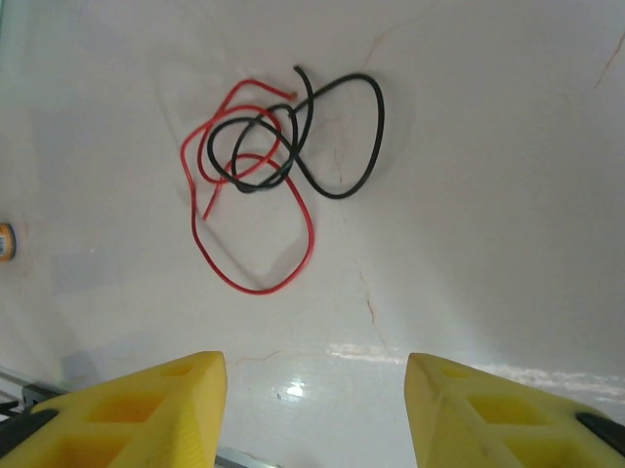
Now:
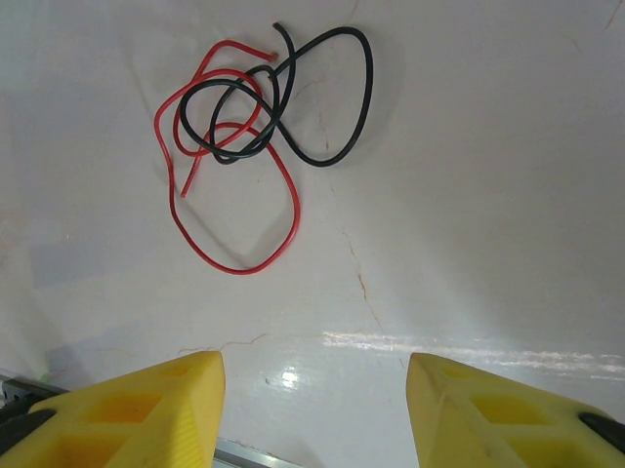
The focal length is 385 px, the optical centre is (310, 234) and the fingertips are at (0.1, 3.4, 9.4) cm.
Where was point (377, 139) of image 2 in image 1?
[387, 177]
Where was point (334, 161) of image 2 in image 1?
[347, 194]
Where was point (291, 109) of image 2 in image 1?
[308, 144]
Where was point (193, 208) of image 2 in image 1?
[214, 230]
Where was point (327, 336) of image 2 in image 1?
[336, 356]
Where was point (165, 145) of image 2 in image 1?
[189, 171]
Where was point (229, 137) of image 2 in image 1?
[250, 169]
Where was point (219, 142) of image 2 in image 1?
[240, 173]
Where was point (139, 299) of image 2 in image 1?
[157, 312]
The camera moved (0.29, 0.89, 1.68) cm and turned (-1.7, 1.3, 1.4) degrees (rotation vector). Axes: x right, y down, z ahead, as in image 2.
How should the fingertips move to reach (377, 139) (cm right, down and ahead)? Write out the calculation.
Same point in image 1: (387, 177)
Lens distortion: small
With the camera's turn undone = (387, 177) rotated by (1.7, -1.3, -1.4) degrees = (377, 164)
Parallax in y = 164 - 139 = 25 px
Pixels from centre = 164 - 234 = -70 px
Depth = (focal length * move down - pixels from centre * move ahead) / parallax = (385 * 0.89 - (-70) * 1.68) / 25 = (342.65 - (-117.6)) / 25 = 460.25 / 25 = 18.4 cm
Right of the camera = (x - centre x) * depth / focal length = (377 - 310) * 18.4 / 385 = 3.2 cm
Down from the camera = (y - centre y) * depth / focal length = (139 - 234) * 18.4 / 385 = -4.5 cm
Offset = (right, down, depth) - fingertips = (3.2, -4.5, 18.4) - (0.1, 3.4, 9.4) = (3.1, -7.9, 9.0) cm
If I closed now, would that point be between the fingertips? no
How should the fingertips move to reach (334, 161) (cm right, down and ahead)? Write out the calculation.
Same point in image 1: (347, 194)
Lens distortion: small
With the camera's turn undone = (347, 194) rotated by (1.7, -1.3, -1.4) degrees = (337, 182)
Parallax in y = 182 - 161 = 21 px
Pixels from centre = 182 - 234 = -52 px
Depth = (focal length * move down - pixels from centre * move ahead) / parallax = (385 * 0.89 - (-52) * 1.68) / 21 = (342.65 - (-87.36)) / 21 = 430.01 / 21 = 20.5 cm
Right of the camera = (x - centre x) * depth / focal length = (334 - 310) * 20.5 / 385 = 1.3 cm
Down from the camera = (y - centre y) * depth / focal length = (161 - 234) * 20.5 / 385 = -3.9 cm
Offset = (right, down, depth) - fingertips = (1.3, -3.9, 20.5) - (0.1, 3.4, 9.4) = (1.2, -7.3, 11.1) cm
If I closed now, would that point be between the fingertips? no
